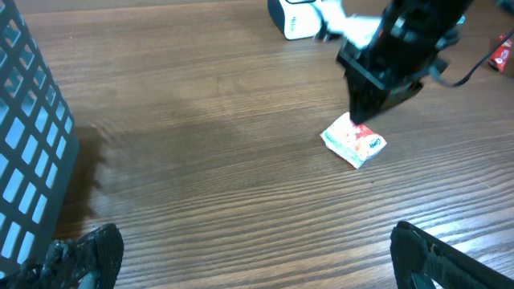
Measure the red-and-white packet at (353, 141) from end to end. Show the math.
Physical span ≈ 6.7 cm
Edges: (331, 125), (374, 156)
Apparent span = √((374 − 331)² + (156 − 125)²) = 53 px
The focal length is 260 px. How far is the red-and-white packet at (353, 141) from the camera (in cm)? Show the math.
Depth = focal length × physical span / apparent span = 260 × 6.7 / 53 = 32.9 cm
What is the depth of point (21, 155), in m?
0.216
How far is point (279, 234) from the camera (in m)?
0.294
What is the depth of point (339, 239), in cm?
29.4
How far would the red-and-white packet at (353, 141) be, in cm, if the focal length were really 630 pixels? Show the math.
Depth = focal length × physical span / apparent span = 630 × 6.7 / 53 = 79.6 cm
